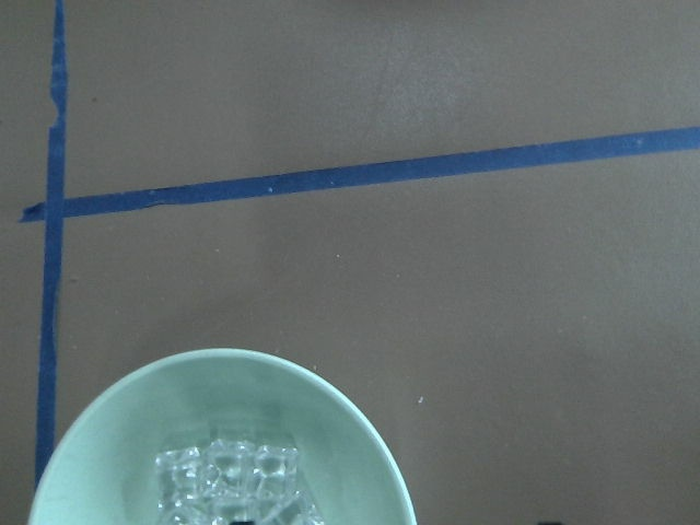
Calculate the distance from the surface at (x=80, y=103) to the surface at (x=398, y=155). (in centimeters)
17.2 centimeters or so.

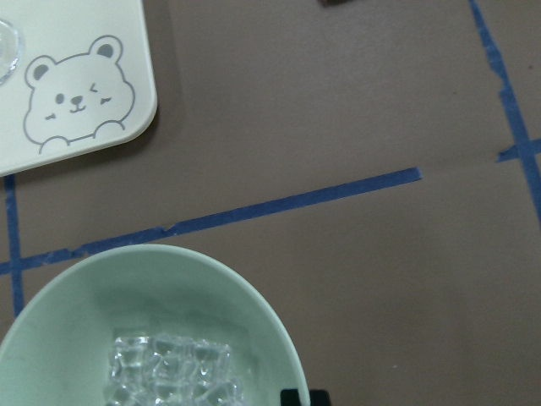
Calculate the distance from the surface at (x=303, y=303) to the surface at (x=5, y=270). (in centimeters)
24.6 centimeters or so.

